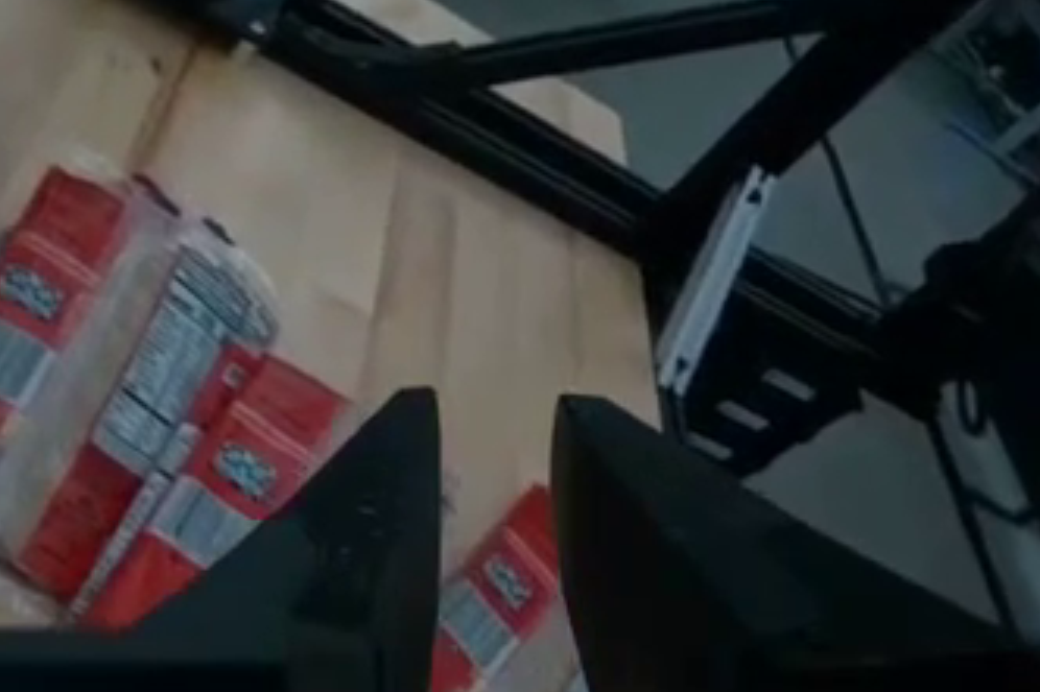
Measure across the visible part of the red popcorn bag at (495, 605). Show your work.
True size ≈ 4.2 cm
Edges: (458, 573), (534, 638)
Size in pixels = √((534 − 458)² + (638 − 573)²) = 100 px
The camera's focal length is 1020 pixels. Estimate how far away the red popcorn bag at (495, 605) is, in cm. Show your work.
Depth = focal length × true size ÷ size in pixels = 1020 × 4.2 ÷ 100 = 42.8 cm
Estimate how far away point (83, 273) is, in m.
0.401
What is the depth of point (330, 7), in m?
0.661
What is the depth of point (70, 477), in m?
0.358
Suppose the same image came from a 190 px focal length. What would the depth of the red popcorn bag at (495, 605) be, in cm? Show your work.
Depth = focal length × true size ÷ size in pixels = 190 × 4.2 ÷ 100 = 8.0 cm
